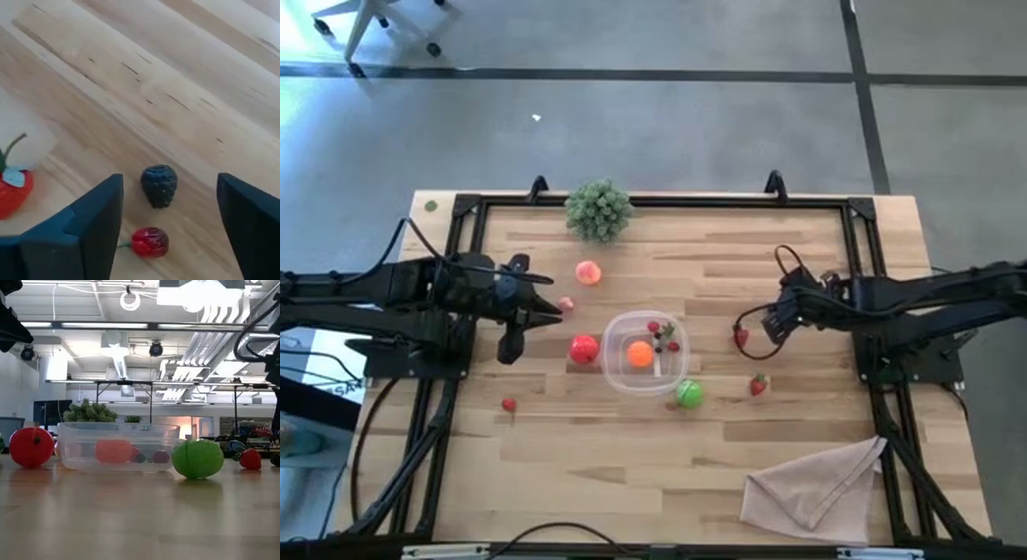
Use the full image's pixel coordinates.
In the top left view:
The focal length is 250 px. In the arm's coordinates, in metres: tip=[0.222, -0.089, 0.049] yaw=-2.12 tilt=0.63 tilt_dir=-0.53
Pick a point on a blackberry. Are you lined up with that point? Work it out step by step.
Blackberry: pixel (160, 185)
Spot straight below the gripper: (167, 192)
Gap right in the picture ≈ -0.005 m
Gap up in the picture ≈ 0.004 m
Picture right, in the arm's axes = (cos(yaw), sin(yaw)) = (cos(-2.12), sin(-2.12)) = (-0.522, -0.853)
Picture up, in the arm's axes = (-sin(yaw), cos(yaw)) = (0.853, -0.522)
Move = gap right · picture right + gap up · picture up = -0.005 · (-0.522, -0.853) + 0.004 · (0.853, -0.522) = (0.006, 0.002) m
Goal = tip + move = (0.222, -0.089) + (0.006, 0.002) = (0.228, -0.087) m
Length of the move = √(0.006² + 0.002²) = 0.006 m
Lined up (within 0.02 m)? 0.006 < 0.02, so yes
